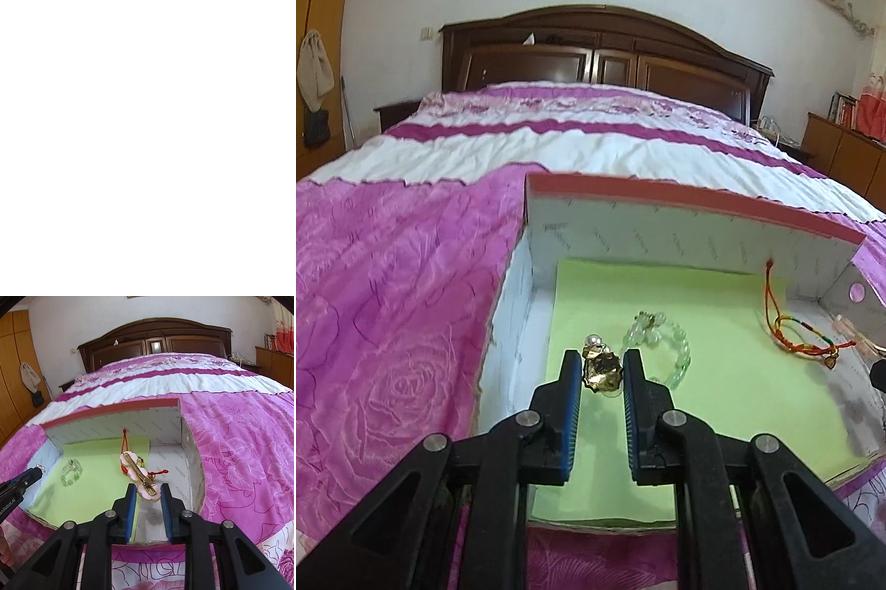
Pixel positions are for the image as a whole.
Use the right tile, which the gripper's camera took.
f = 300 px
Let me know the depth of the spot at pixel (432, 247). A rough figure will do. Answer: ~9 in
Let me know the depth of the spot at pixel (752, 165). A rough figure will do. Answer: ~25 in
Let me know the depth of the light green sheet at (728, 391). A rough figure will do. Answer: ~6 in
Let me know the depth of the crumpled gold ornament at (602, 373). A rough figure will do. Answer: ~5 in
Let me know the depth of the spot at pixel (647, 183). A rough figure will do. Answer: ~7 in
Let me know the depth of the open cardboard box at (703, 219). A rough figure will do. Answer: ~7 in
